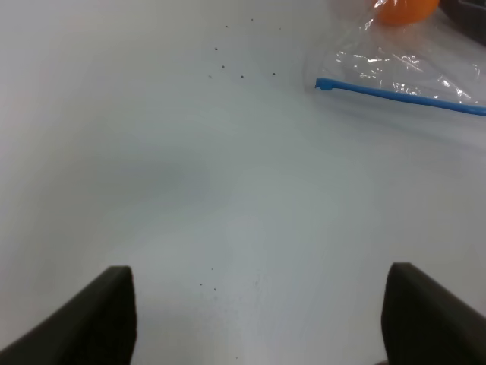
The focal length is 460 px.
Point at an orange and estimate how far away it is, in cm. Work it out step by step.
Pixel: (396, 11)
Endpoints: (378, 12), (432, 12)
Size in pixels = 432 - 378 = 54 px
True size ≈ 5.9 cm
Distance = focal length × true size / size in pixels = 460 × 5.9 / 54 = 50.3 cm
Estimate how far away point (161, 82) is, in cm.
46.7
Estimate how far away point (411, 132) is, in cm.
45.9
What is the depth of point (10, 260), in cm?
36.7
